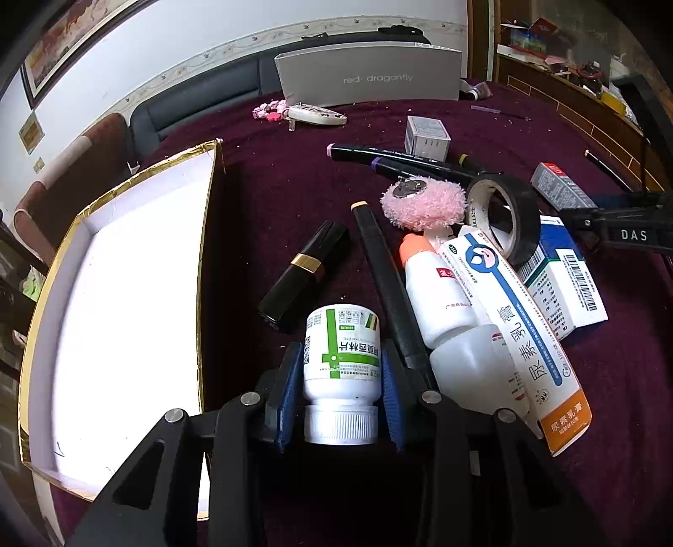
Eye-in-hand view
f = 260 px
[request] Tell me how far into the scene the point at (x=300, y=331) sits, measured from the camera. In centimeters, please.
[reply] I'd say 13.9 cm.
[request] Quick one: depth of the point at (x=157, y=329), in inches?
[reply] I'd estimate 5.7 in.
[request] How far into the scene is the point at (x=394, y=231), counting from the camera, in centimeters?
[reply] The camera is 17.2 cm from the point at (x=394, y=231).
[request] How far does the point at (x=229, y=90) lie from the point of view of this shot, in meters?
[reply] The depth is 0.940 m.
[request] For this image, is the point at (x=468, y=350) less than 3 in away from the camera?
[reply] No
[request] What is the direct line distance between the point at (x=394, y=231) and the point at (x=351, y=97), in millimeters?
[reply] About 287 mm, straight-line.
